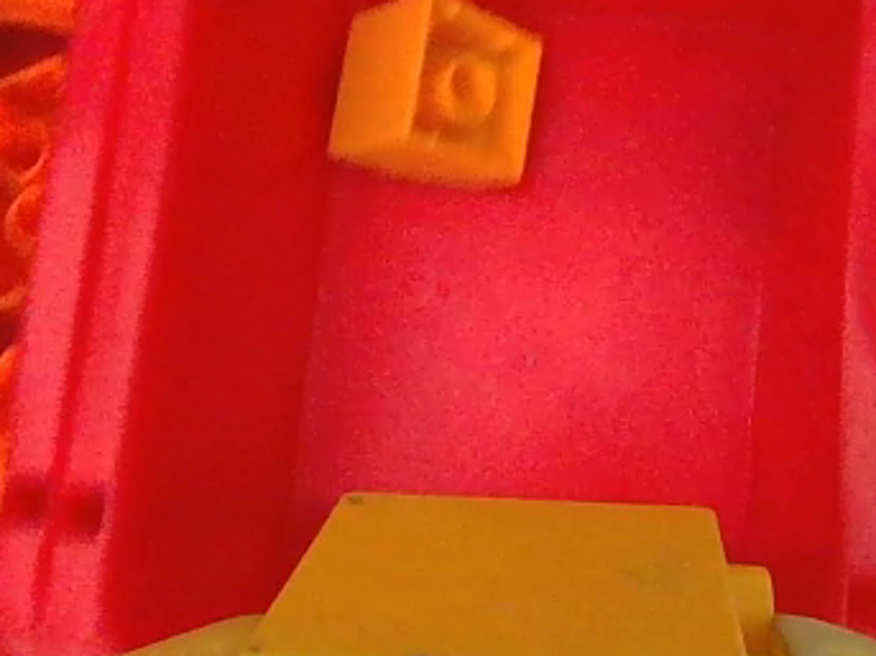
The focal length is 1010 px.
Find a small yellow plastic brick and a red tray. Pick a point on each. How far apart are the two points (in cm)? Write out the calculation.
Small yellow plastic brick: at (440, 75), depth: about 19.9 cm
Red tray: at (274, 330), depth: about 20.0 cm
Offset in the image plane: about 6.0 cm
Depth offset = 20.0 - 19.9 = 0.1 cm
Total distance = sqrt(offset in the image plane^2 + depth offset^2) = sqrt(6.0^2 + 0.1^2) = 6.0 cm
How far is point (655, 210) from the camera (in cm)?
21.8
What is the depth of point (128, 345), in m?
0.15
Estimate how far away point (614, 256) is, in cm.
21.8
